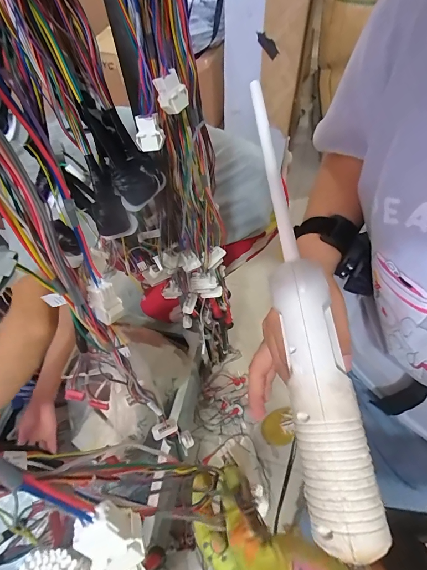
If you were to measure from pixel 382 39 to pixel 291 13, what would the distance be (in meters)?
1.075

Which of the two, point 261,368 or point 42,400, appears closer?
point 261,368

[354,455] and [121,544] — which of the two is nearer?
[121,544]

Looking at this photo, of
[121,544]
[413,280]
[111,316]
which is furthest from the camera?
[413,280]

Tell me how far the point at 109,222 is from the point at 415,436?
18.17 inches

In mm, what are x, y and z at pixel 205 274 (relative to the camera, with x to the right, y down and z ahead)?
(-15, -18, 534)

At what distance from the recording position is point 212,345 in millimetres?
877

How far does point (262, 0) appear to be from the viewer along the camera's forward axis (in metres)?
1.078

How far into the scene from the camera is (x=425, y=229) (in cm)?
24.7

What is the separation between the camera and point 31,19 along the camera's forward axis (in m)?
0.226

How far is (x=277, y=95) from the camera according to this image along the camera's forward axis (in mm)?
1214

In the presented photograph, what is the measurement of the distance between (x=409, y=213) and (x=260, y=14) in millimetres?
1229

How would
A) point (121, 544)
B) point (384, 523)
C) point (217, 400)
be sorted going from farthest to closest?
1. point (217, 400)
2. point (384, 523)
3. point (121, 544)

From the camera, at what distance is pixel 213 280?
0.548m

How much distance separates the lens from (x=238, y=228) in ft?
2.306

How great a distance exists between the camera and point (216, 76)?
131.7cm

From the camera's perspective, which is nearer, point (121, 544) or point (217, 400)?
point (121, 544)

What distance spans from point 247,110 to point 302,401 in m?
1.299

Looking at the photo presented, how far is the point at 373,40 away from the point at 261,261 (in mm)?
877

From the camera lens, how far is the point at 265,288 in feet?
3.710

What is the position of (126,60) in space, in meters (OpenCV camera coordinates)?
(-0.089, -0.229, 0.316)

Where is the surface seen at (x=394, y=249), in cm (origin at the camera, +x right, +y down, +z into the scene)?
(14.6, -2.9, 26.9)

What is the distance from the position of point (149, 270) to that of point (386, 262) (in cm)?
32.5
